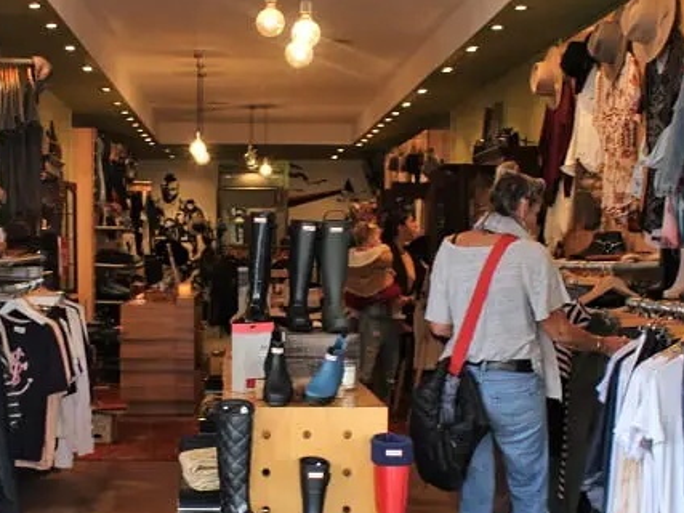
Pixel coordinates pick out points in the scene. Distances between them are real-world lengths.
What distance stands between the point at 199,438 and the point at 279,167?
15.6m

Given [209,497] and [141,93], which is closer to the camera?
[209,497]

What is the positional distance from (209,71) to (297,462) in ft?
29.3

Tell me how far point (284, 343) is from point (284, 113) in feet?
39.2

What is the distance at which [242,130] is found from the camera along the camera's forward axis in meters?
16.5

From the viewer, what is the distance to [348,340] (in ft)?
12.4

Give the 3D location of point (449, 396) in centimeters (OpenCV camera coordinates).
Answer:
(40, 52, 392)

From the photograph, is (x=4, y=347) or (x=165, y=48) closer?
(x=4, y=347)

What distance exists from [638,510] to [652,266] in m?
1.99

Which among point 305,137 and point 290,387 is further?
point 305,137

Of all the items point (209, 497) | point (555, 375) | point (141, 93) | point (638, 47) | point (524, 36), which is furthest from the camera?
point (141, 93)

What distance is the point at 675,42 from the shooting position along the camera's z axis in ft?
16.5

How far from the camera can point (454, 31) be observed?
853 cm

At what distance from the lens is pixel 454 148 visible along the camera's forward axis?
11500mm

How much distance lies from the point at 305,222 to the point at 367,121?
10.4 metres

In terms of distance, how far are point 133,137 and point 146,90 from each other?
1828 millimetres

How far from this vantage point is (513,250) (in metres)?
3.97

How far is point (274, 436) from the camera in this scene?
11.2ft

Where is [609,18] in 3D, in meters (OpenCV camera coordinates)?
(1.44, -1.28, 5.80)

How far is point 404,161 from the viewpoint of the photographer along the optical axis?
12.7 metres

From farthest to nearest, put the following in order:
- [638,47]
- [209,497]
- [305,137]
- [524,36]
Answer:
[305,137] > [524,36] > [638,47] > [209,497]

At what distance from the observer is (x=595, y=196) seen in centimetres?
664

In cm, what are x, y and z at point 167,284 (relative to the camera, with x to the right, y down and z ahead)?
(-158, 25, 941)
